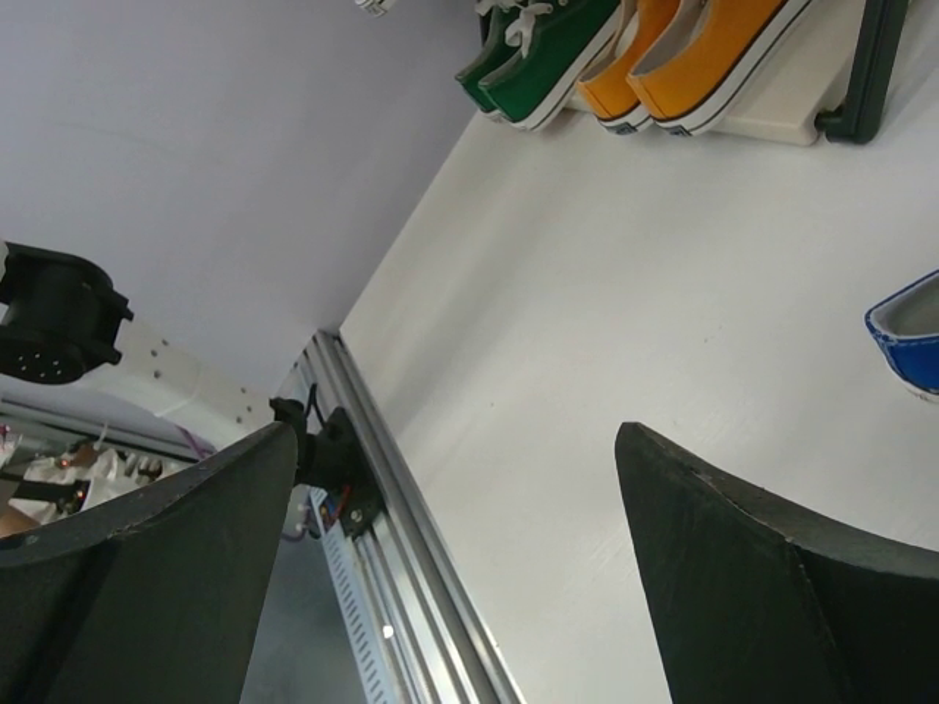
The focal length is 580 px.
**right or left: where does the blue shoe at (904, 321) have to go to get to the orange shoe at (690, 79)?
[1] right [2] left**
[2] left

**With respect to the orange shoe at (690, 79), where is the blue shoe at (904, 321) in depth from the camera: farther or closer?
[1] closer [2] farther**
[1] closer

